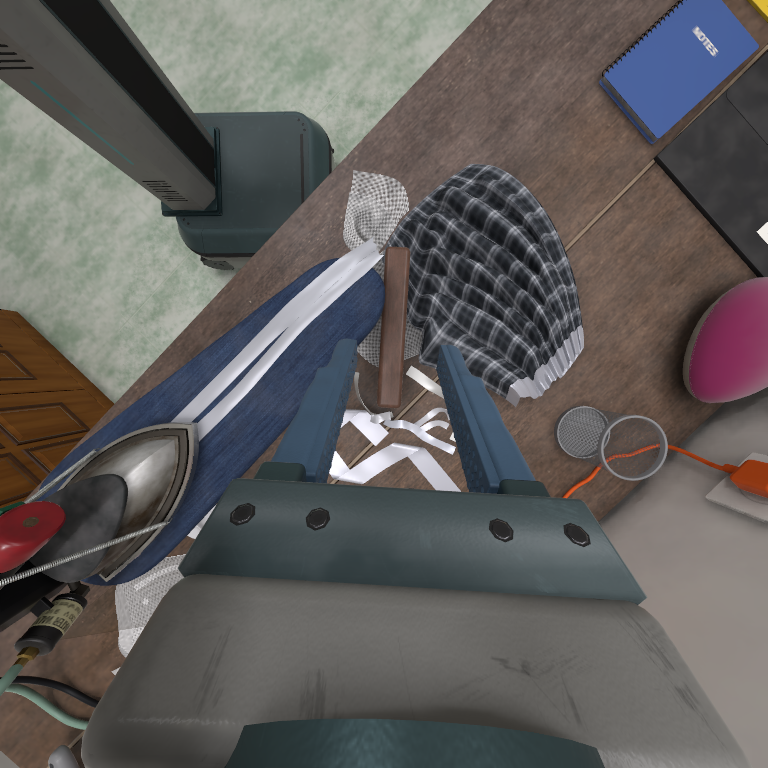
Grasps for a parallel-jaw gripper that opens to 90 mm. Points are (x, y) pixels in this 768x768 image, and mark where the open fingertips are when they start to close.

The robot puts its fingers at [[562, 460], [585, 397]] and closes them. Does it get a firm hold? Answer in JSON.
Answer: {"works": false, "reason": "slips"}

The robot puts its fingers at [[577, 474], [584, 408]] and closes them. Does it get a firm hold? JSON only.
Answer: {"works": false, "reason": "slips"}

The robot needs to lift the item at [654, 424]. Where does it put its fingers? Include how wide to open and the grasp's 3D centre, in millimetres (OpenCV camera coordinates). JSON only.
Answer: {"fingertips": [[602, 473], [624, 410]], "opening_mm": 90, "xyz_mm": [309, 78, 369]}

